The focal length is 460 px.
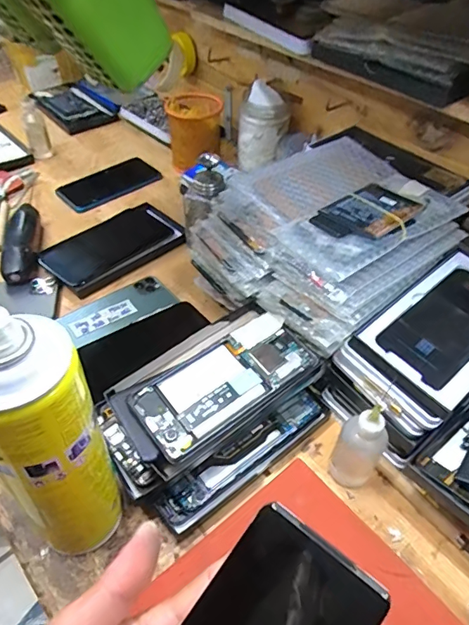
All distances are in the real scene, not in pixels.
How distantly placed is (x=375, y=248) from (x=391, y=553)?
0.245 m

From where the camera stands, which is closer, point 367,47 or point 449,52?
point 449,52

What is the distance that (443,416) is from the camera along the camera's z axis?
14.14 inches

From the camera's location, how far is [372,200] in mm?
430

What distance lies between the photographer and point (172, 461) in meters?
0.352

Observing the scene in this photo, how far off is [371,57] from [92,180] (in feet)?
1.433

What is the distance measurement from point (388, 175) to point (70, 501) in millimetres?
438

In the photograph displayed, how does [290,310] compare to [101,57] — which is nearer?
[101,57]

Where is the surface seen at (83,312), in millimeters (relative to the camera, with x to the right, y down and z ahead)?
(-169, 0, 515)

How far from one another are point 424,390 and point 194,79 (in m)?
0.654

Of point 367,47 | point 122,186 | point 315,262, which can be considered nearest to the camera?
point 315,262

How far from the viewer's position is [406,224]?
0.410 metres

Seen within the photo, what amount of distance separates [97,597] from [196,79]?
30.42 inches

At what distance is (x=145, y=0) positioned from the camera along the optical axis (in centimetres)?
31.2

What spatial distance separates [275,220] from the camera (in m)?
0.436

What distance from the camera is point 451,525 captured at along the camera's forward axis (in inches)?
14.57

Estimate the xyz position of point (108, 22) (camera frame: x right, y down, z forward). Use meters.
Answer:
(-0.081, -0.185, 0.293)

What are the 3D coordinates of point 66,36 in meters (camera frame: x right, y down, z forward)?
(-0.114, -0.186, 0.309)

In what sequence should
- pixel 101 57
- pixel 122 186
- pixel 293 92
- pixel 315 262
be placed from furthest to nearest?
pixel 122 186 > pixel 293 92 > pixel 315 262 > pixel 101 57

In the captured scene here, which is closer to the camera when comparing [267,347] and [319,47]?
[267,347]

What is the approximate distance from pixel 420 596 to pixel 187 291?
376 millimetres

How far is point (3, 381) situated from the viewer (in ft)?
0.714

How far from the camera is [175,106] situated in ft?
2.263
